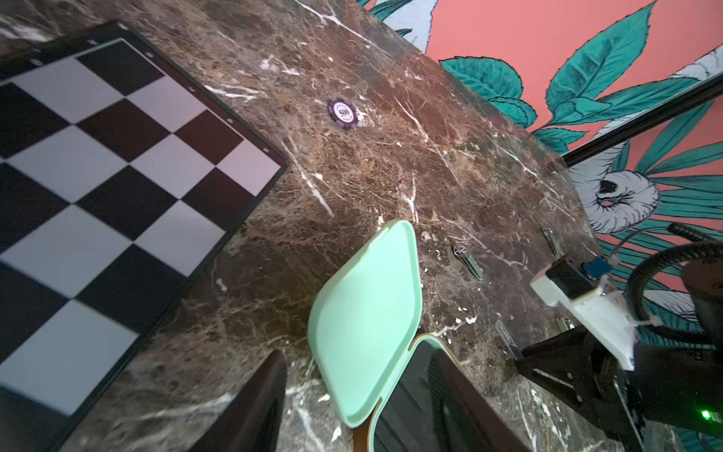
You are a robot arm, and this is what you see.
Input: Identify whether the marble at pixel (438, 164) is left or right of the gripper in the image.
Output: Right
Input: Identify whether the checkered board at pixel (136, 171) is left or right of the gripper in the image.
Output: Left
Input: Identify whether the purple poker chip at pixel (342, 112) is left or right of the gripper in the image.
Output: Left
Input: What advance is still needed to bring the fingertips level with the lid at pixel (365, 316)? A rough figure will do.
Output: Approx. 6 cm
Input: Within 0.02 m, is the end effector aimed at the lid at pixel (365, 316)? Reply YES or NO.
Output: NO
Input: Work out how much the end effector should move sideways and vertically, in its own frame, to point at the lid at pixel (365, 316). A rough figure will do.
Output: Right by 1 cm, then down by 4 cm
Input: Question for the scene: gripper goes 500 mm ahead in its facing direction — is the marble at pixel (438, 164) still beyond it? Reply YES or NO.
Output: NO
